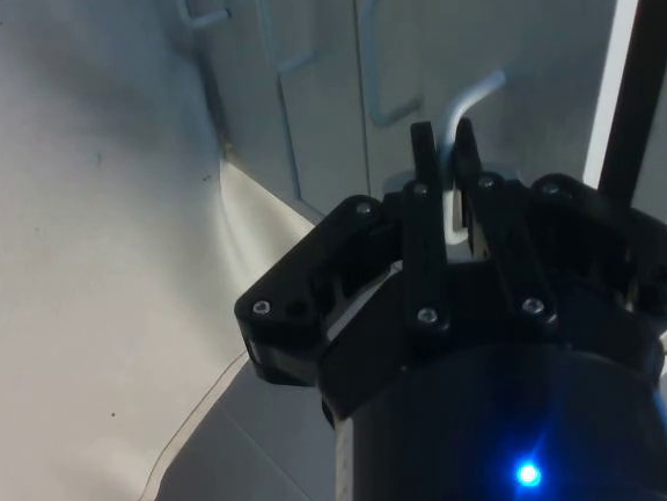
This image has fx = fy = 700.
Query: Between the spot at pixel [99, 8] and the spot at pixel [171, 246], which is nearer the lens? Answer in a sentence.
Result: Depth-wise, of the spot at pixel [171, 246] and the spot at pixel [99, 8], the nearer is the spot at pixel [99, 8].
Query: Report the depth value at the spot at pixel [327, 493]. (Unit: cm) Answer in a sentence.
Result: In this image, the depth of the spot at pixel [327, 493] is roughly 129.1 cm.
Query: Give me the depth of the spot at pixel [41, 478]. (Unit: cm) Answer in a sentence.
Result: The spot at pixel [41, 478] lies at roughly 59.8 cm from the camera.
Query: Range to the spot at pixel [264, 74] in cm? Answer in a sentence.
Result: The distance between the lens and the spot at pixel [264, 74] is 44.1 cm.
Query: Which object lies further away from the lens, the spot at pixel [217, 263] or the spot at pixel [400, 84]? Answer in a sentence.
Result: Comparing how far the spot at pixel [217, 263] and the spot at pixel [400, 84] are from the camera, the farther is the spot at pixel [217, 263].
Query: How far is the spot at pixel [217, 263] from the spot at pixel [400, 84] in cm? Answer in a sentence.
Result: The distance of the spot at pixel [217, 263] from the spot at pixel [400, 84] is about 31.6 cm.
